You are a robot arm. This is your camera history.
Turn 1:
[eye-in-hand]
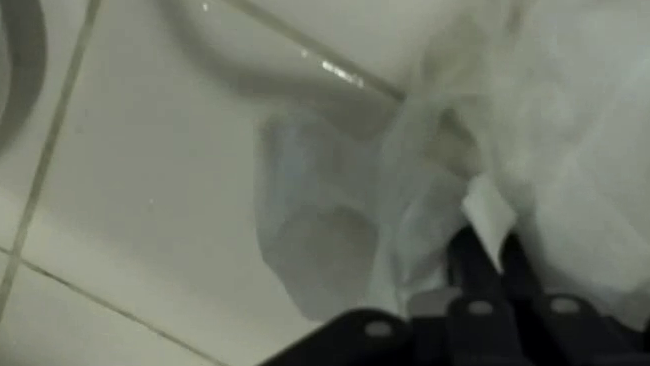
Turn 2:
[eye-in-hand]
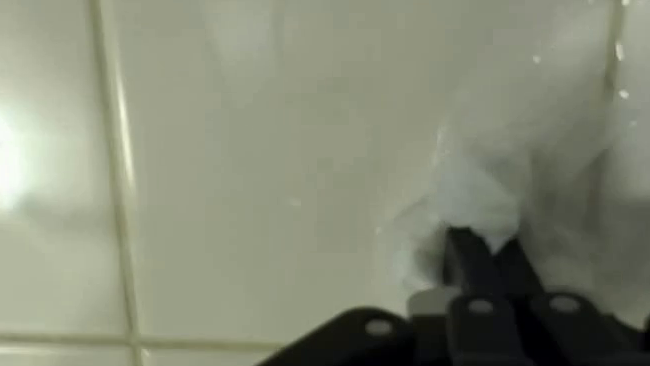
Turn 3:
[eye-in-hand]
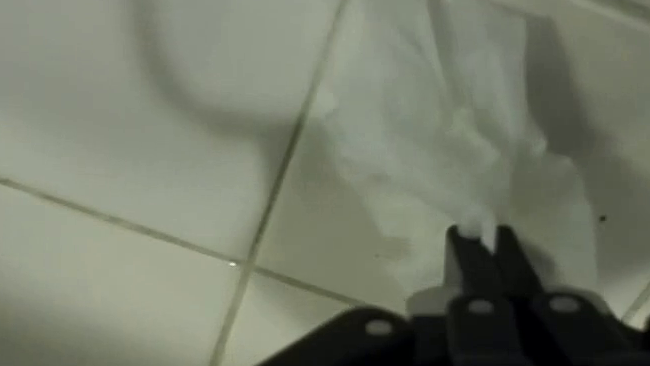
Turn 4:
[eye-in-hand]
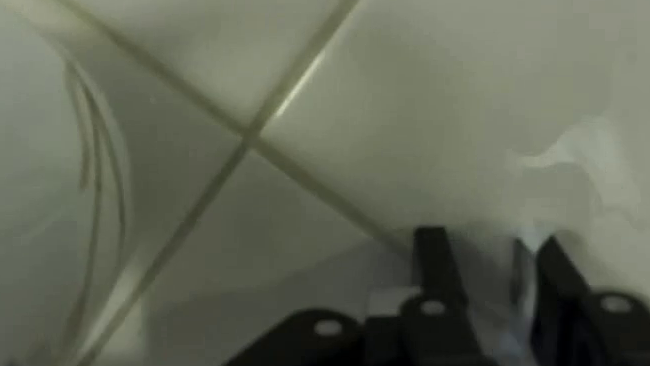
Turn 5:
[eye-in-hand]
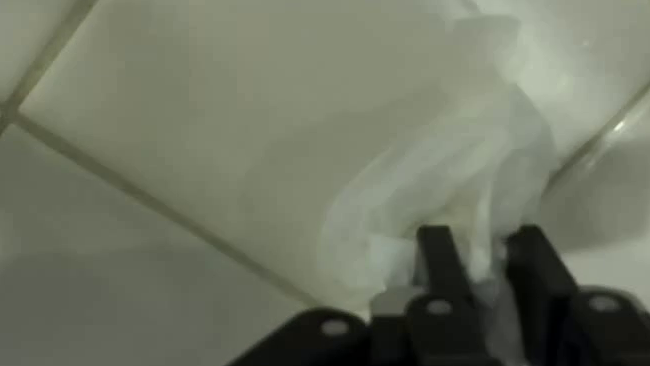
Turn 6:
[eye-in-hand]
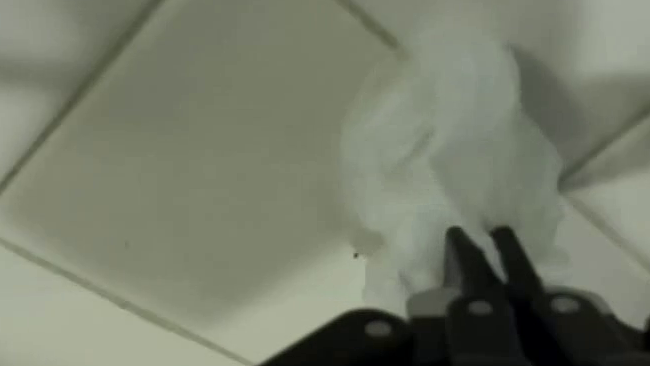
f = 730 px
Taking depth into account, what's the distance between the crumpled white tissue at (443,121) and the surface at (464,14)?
They're about 0.025 m apart.
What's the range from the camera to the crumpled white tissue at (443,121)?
The crumpled white tissue at (443,121) sits about 0.172 m away.
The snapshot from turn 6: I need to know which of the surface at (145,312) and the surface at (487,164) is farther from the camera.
It would be the surface at (145,312).
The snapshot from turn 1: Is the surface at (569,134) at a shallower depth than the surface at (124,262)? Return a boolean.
true
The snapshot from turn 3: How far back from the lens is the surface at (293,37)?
Somewhere near 0.183 m.
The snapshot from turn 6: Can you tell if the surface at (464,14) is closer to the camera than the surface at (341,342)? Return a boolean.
false
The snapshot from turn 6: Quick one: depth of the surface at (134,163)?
0.189 m.
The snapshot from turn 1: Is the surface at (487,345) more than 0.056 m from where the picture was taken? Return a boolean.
true
